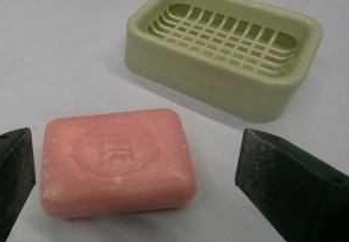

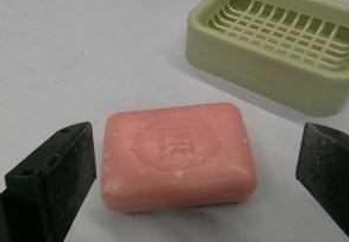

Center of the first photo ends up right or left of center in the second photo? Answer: right
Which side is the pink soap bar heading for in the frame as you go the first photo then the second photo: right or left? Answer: right
